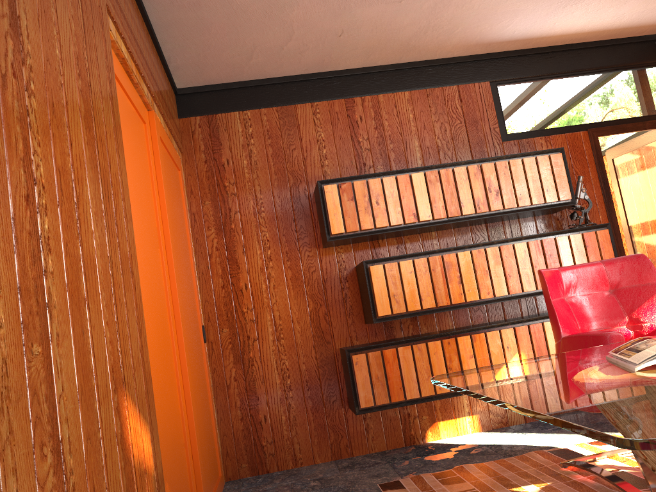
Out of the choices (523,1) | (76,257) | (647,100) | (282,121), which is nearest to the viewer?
(76,257)

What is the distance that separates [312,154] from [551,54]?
6.36ft

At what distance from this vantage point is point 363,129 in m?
3.95

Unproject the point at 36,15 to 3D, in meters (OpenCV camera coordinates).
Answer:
(-0.65, -0.52, 1.27)

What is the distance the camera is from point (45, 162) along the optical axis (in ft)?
3.90

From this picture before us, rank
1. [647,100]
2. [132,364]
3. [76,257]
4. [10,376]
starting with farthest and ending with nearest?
[647,100], [132,364], [76,257], [10,376]

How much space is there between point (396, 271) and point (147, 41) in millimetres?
1906

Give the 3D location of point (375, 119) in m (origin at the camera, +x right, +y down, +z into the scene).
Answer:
(0.33, -0.88, 3.97)

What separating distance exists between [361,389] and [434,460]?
566 mm

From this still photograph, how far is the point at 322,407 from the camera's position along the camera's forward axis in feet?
12.0

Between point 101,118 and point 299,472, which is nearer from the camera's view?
point 101,118

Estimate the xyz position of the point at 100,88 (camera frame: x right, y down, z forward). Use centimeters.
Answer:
(-71, -49, 176)

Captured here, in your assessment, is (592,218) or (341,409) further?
(592,218)

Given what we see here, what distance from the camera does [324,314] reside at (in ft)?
12.3

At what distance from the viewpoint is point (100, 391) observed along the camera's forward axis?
4.35ft

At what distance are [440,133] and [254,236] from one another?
1.49m

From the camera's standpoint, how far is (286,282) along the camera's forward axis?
3747 mm

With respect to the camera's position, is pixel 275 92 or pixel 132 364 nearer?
pixel 132 364

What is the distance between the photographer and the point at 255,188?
381 cm

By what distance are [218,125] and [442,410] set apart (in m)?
2.42

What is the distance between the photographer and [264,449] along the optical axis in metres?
3.58

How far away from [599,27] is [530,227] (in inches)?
58.5

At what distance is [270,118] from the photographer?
3.89 meters
